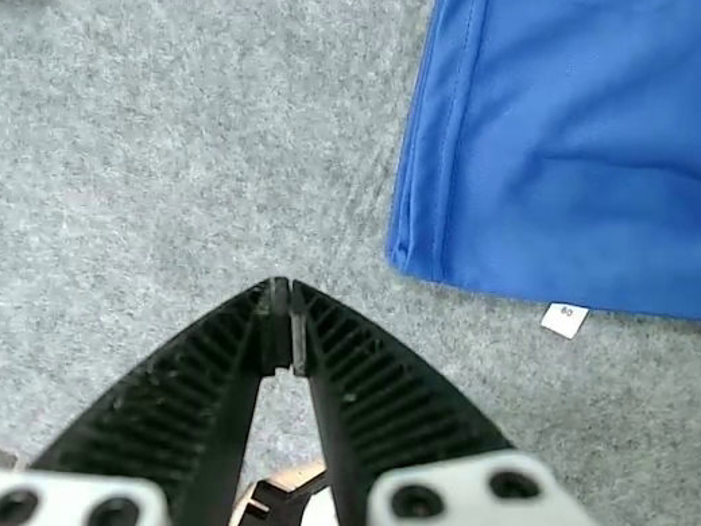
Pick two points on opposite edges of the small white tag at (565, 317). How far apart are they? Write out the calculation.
Actual size ≈ 1.4 cm
Edges: (547, 309), (580, 325)
Size in pixels = √((580 − 547)² + (325 − 309)²) = 37 px
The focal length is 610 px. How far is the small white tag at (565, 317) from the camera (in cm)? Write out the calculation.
Distance = focal length × actual size ÷ size in pixels = 610 × 1.4 ÷ 37 = 23.1 cm
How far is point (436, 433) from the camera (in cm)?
8.6
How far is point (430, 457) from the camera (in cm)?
8.2
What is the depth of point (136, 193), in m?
0.274
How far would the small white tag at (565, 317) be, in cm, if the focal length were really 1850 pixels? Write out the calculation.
Distance = focal length × actual size ÷ size in pixels = 1850 × 1.4 ÷ 37 = 70.0 cm
